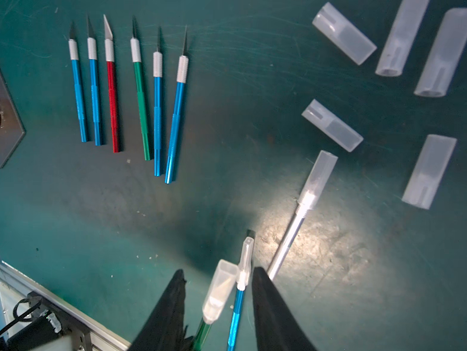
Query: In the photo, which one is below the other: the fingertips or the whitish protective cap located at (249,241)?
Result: The fingertips appear below the whitish protective cap located at (249,241) in the photo.
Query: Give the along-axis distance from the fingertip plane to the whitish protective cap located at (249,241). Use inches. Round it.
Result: 3 inches from the fingertips.
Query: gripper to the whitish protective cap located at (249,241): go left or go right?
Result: I'm going with right.
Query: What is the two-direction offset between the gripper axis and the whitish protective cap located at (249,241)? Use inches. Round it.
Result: It's 1 inch right and 2 inches down.
